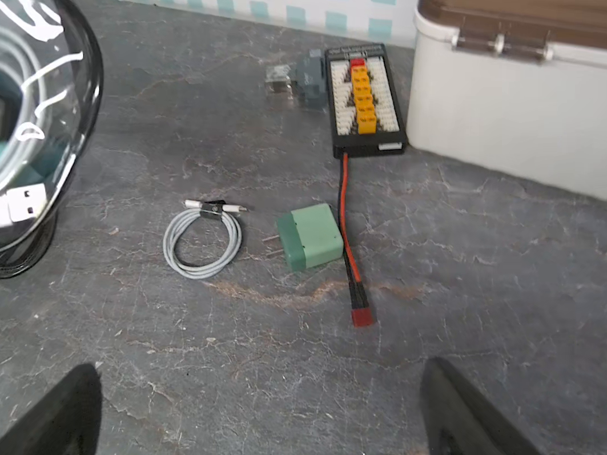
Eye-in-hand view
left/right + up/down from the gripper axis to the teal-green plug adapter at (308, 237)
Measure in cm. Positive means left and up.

-4.0, -8.8

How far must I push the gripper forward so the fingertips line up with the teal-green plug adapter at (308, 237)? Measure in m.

0.189

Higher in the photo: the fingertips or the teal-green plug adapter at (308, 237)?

the teal-green plug adapter at (308, 237)

